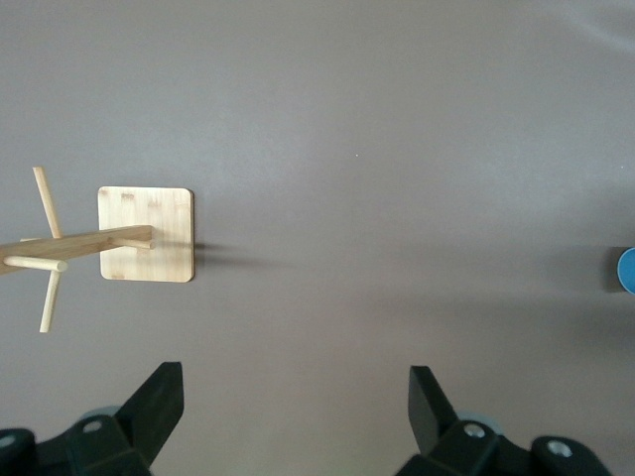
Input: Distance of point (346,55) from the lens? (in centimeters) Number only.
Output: 61.6
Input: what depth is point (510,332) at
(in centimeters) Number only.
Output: 66.0
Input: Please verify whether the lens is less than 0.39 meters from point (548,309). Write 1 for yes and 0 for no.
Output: 0
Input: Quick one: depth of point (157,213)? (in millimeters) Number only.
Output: 647
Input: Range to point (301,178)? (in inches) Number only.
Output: 25.2
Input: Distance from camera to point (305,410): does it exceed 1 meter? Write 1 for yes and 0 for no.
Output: 0
